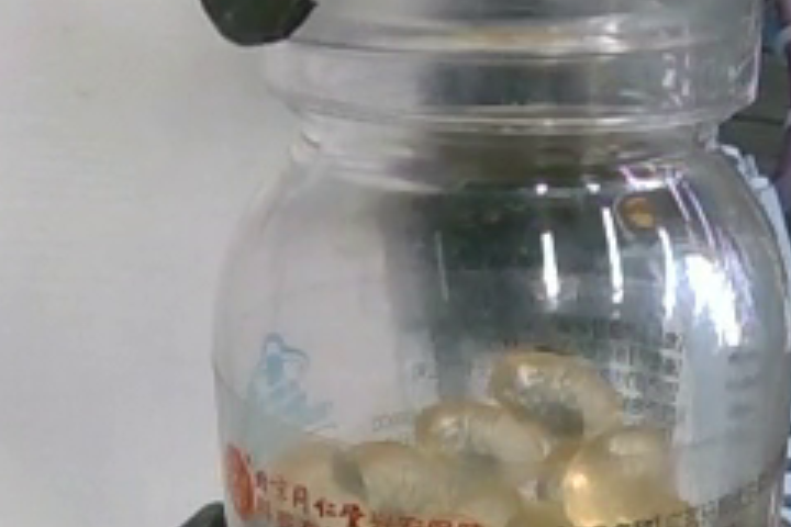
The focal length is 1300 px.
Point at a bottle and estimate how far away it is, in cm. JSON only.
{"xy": [509, 350], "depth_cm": 9.4}
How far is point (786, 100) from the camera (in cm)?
42.4
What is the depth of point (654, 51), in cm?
9.0
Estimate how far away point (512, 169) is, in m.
0.092
